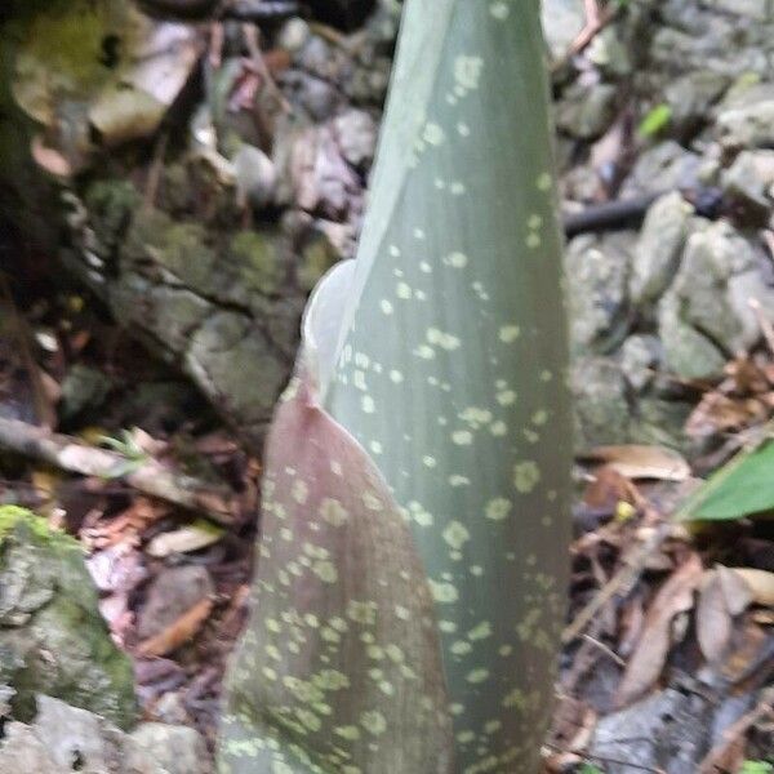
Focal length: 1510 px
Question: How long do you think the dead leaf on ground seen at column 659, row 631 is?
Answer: approx. 3.1 inches

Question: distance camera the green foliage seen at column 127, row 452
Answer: approx. 34.0 inches

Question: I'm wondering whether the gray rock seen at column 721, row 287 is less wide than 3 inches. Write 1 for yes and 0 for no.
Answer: 1

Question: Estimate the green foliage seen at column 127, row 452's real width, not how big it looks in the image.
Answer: approx. 0.8 inches

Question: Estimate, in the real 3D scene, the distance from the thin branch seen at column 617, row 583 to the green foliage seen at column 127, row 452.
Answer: approx. 11.7 inches

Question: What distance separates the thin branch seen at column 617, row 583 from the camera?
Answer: approx. 28.9 inches

